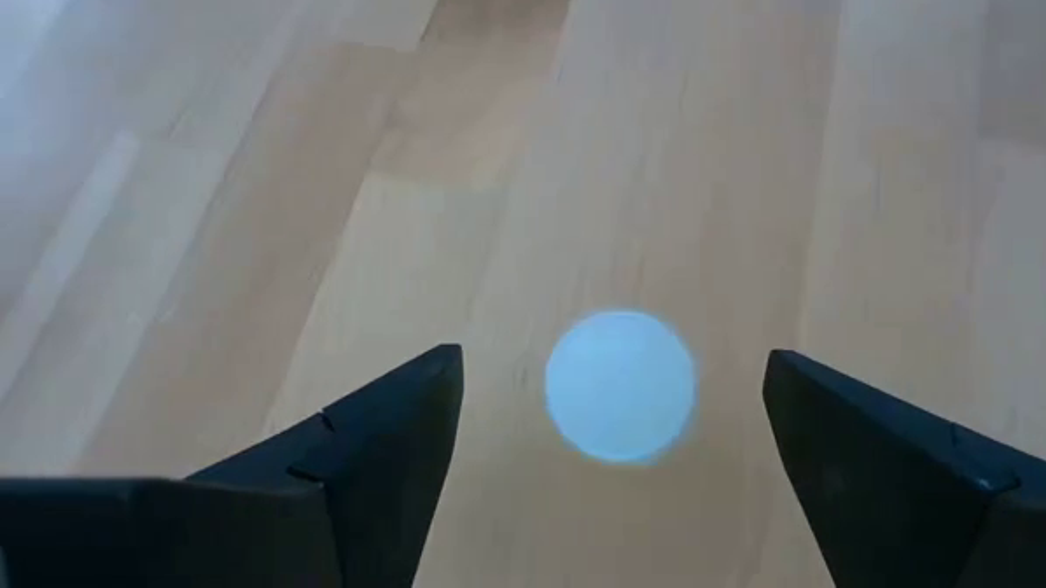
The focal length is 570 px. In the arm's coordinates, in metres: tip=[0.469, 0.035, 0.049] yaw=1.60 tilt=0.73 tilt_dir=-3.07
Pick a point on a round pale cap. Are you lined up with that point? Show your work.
Round pale cap: pixel (621, 387)
Going straight down, the gripper lands at: (617, 376)
Error right in the image ≈ 0.000 m
Error up in the image ≈ -0.005 m
Image right, in the arm's axes = (cos(yaw), sin(yaw)) = (cos(1.60), sin(1.60)) = (-0.029, 1.000)
Image up, in the arm's axes = (-sin(yaw), cos(yaw)) = (-1.000, -0.029)
Move = error right × image right + error up × image up = 0.000 × (-0.029, 1.000) + (-0.005) × (-1.000, -0.029) = (0.005, 0.000) m
Goal = tip + move = (0.469, 0.035) + (0.005, 0.000) = (0.474, 0.035) m
Distance to move = √(0.005² + 0.000²) = 0.005 m
Lined up (within 0.02 m)? 0.005 < 0.02, so yes
